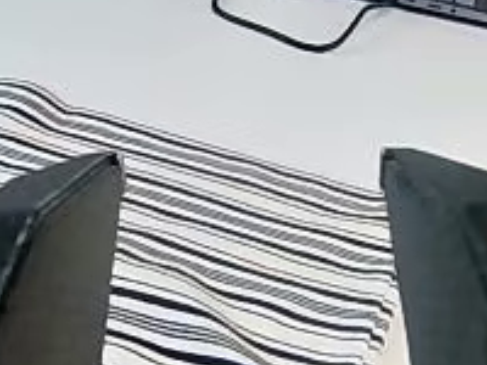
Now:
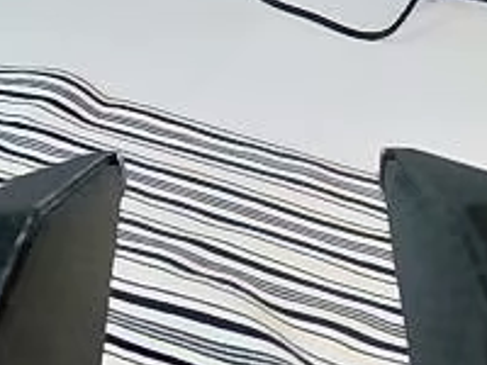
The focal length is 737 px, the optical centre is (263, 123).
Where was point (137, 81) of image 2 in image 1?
[93, 92]
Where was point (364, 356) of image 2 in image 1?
[293, 330]
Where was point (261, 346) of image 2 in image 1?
[201, 322]
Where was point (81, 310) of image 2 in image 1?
on the gripper
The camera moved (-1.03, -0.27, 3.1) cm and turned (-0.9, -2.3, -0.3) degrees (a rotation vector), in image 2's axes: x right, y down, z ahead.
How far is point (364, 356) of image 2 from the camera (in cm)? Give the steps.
Match in image 1: (293, 330)
Lens distortion: small
Corrected for the turn = (293, 330) rotated by (0.9, 2.3, 0.3) degrees = (321, 318)
Shift in x = 321 - 364 = -43 px
Pixels from centre = 321 - 263 = 58 px
Depth = (focal length × move right - pixels from centre × move ahead) / shift = (737 × (-1.03) - 58 × 3.1) / (-43) = (-759.11 - 179.8) / (-43) = -938.91 / (-43) = 21.8 cm
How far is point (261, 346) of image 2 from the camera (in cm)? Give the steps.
Match in image 1: (201, 322)
Lens distortion: small
Corrected for the turn = (201, 322) rotated by (0.9, 2.3, 0.3) degrees = (230, 309)
Shift in y = 309 - 346 = -37 px
Pixels from centre = 309 - 123 = 186 px
Depth = (focal length × move down - pixels from centre × move ahead) / shift = (737 × (-0.27) - 186 × 3.1) / (-37) = (-198.99 - 576.6) / (-37) = -775.59 / (-37) = 21.0 cm
